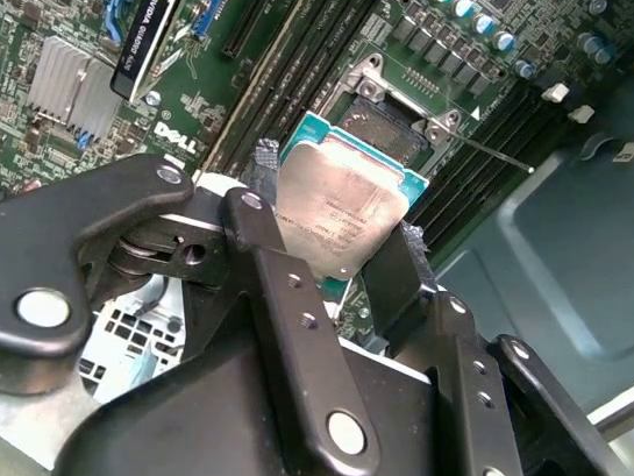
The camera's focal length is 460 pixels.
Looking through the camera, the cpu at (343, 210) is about 14 cm away.
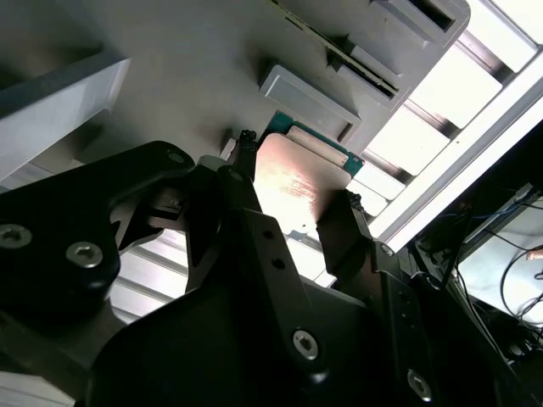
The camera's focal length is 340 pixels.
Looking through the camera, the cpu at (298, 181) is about 14 cm away.
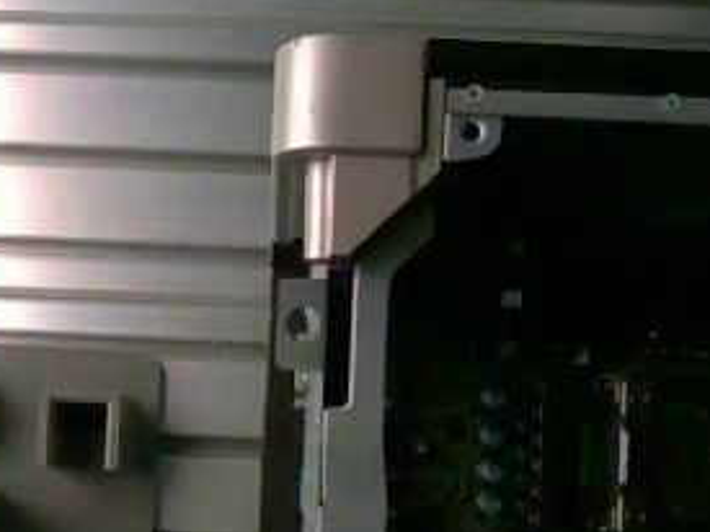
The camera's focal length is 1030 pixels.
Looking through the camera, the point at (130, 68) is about 44 cm away.
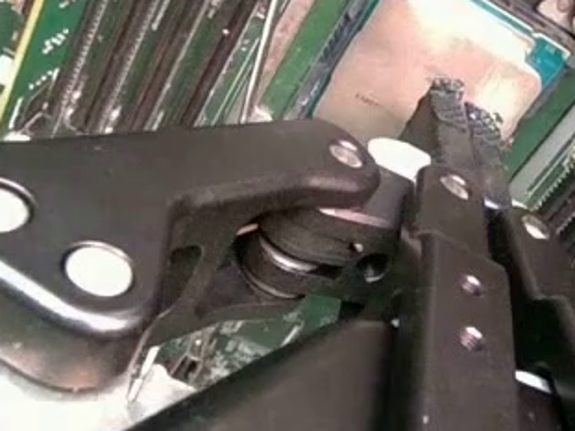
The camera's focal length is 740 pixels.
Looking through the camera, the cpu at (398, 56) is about 16 cm away.
